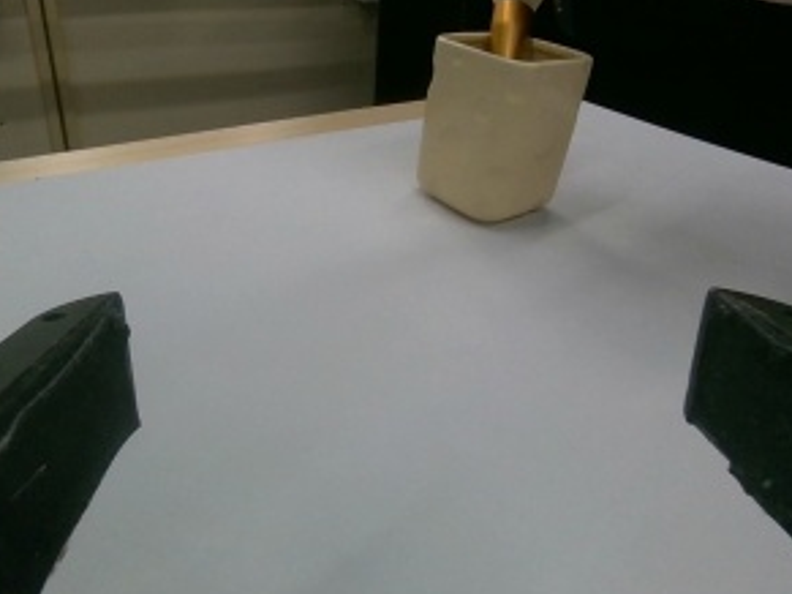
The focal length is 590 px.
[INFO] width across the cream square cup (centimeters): 9.5
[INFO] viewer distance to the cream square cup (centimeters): 35.4
